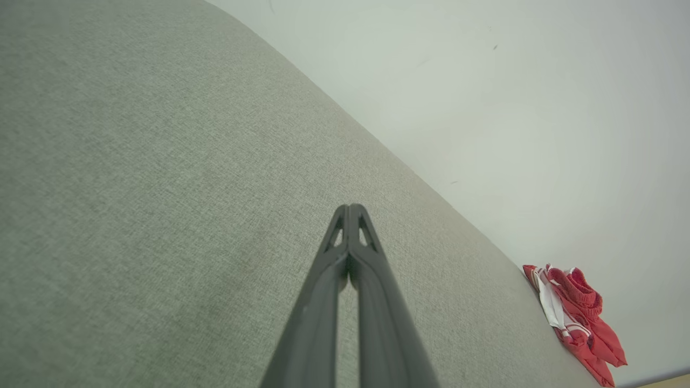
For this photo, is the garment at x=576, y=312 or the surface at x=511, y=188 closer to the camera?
The garment at x=576, y=312
